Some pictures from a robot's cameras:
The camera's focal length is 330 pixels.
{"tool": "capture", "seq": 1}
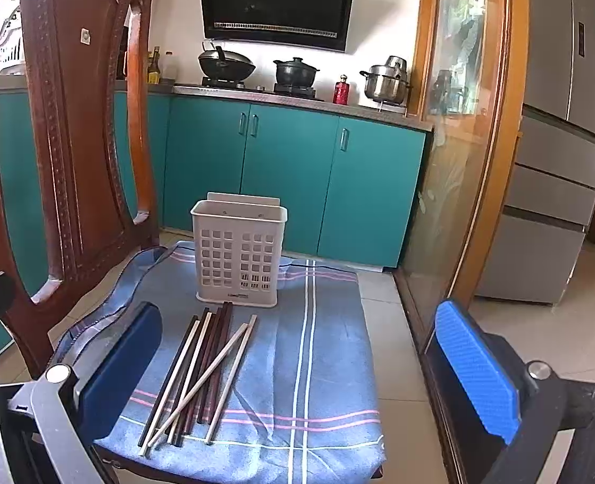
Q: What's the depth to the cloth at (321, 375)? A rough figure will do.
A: ~40 cm
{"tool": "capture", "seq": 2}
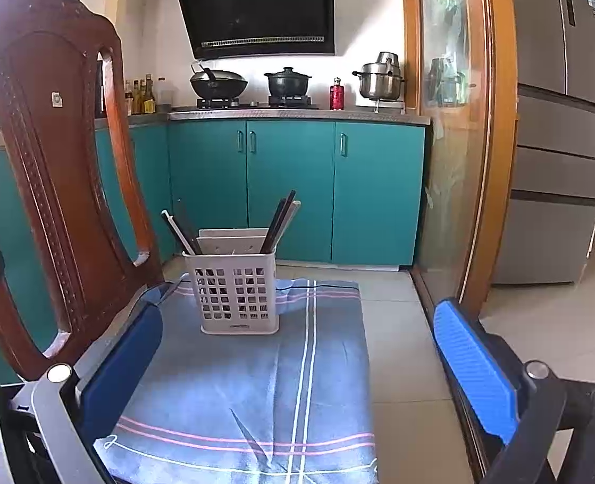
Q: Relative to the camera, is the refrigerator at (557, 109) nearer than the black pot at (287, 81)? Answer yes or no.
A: yes
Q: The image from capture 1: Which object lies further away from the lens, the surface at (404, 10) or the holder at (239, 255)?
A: the surface at (404, 10)
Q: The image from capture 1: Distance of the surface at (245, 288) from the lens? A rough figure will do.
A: ~53 cm
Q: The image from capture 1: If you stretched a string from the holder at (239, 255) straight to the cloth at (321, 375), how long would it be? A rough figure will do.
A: ~22 cm
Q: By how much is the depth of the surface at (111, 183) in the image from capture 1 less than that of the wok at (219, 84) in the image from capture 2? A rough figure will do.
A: 106 cm
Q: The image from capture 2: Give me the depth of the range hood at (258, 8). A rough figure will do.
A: ~147 cm
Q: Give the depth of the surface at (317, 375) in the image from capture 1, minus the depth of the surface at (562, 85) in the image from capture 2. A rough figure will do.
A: -63 cm
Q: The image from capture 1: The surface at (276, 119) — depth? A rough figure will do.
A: ~145 cm
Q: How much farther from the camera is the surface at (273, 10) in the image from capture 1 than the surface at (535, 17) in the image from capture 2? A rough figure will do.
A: 58 cm
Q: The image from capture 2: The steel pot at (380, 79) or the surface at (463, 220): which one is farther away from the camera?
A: the steel pot at (380, 79)
